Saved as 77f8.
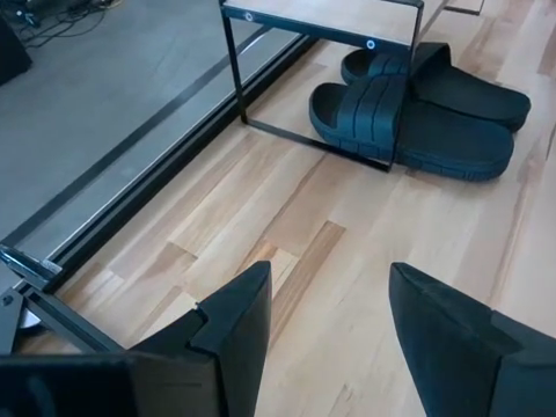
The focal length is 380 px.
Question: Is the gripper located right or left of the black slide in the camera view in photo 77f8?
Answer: Left

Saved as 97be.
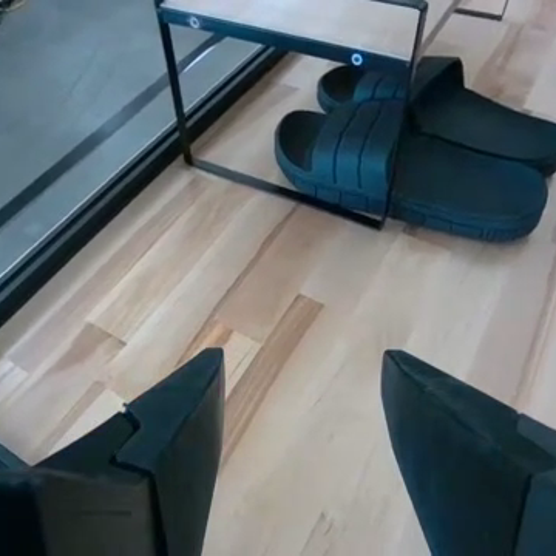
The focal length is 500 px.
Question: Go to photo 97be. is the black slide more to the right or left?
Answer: Right

